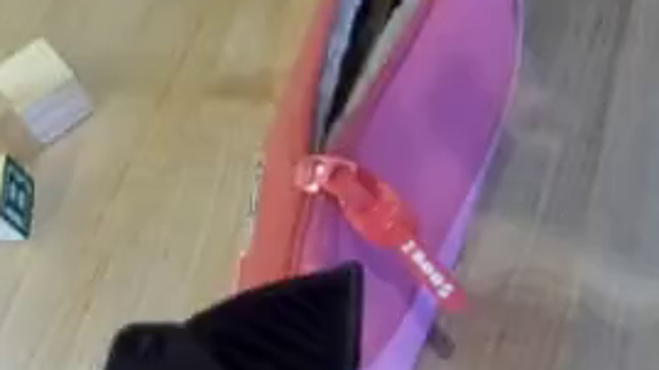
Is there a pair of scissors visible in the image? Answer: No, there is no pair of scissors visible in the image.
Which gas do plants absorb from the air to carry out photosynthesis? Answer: Carbon dioxide
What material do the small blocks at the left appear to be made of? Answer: Wood
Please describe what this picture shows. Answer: The picture shows a pink and coral pouch with a red zipper pull on a wood-grain surface, with two small blocks at the left and a black gripper part at the bottom.
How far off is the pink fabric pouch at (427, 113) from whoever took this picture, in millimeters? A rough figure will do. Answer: 329
